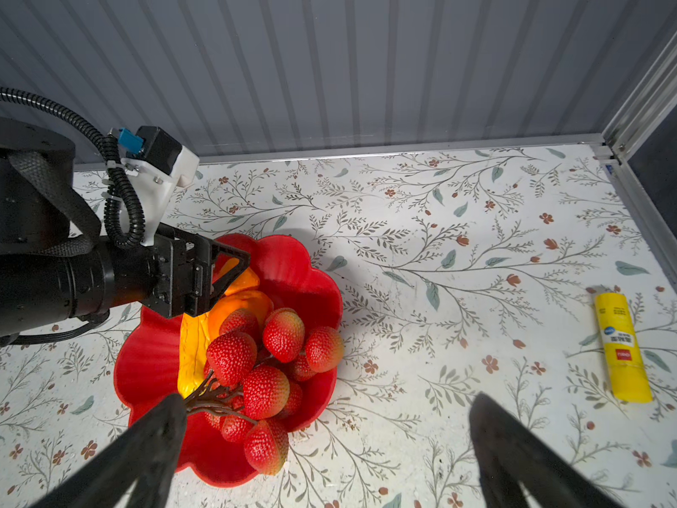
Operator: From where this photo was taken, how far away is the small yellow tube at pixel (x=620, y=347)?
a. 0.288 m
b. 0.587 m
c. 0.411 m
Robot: a
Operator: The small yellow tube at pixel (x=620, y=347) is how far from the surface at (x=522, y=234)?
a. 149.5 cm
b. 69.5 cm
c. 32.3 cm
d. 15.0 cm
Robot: d
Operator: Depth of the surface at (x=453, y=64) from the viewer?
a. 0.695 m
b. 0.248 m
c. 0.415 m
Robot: c
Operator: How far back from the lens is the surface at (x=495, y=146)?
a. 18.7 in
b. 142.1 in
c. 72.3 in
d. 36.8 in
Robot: a
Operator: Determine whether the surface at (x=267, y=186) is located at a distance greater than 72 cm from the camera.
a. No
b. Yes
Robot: a
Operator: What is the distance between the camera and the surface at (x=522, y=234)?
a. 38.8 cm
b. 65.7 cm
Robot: a
